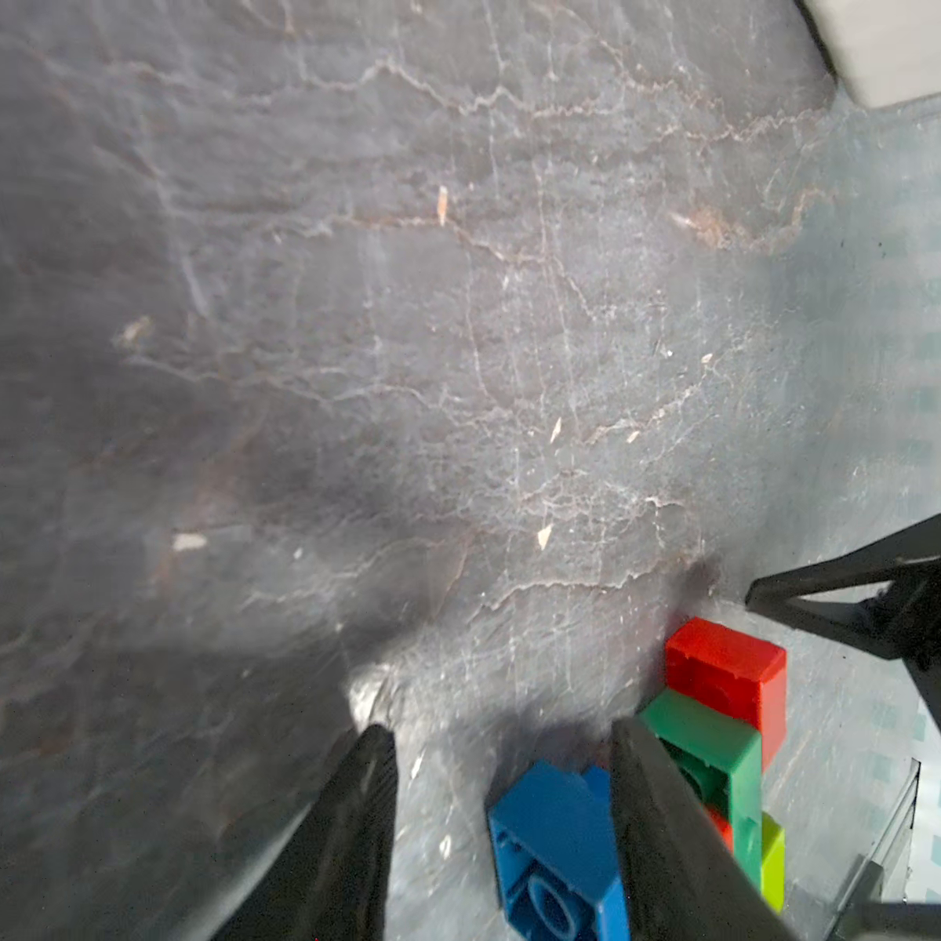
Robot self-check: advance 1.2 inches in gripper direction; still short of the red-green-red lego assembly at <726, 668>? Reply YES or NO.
YES

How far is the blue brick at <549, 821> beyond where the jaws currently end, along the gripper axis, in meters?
0.011

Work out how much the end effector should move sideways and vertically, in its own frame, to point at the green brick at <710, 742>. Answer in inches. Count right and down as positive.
[2.5, 2.2]

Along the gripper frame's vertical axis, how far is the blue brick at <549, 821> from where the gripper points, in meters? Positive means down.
0.038

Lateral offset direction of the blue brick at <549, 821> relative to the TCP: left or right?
right

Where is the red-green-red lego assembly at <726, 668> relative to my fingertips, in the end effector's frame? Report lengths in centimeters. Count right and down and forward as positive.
[7.2, 4.2, 5.7]

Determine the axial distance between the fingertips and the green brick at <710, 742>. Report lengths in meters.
0.042

